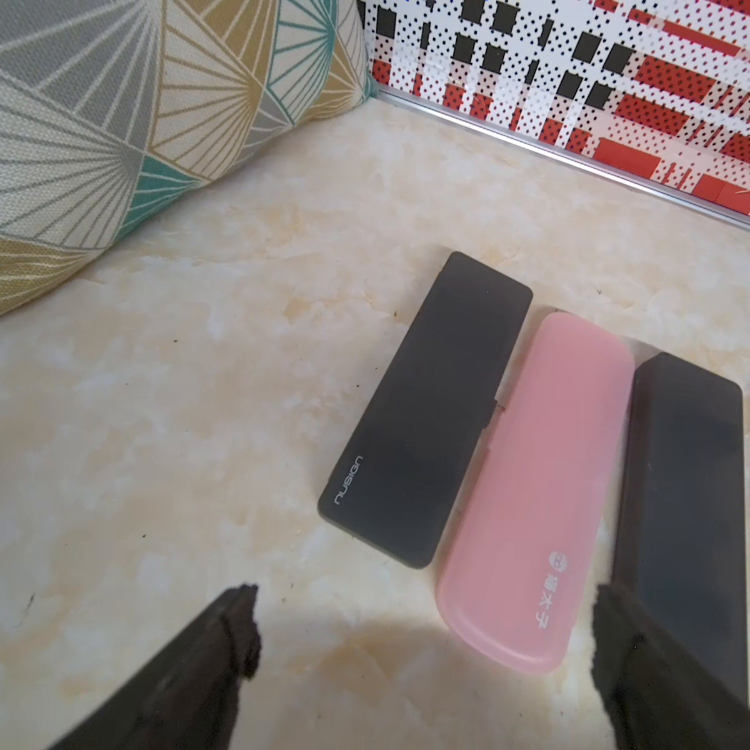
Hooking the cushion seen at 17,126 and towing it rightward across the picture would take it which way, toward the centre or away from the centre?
toward the centre
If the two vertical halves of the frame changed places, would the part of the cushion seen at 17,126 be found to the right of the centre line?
yes
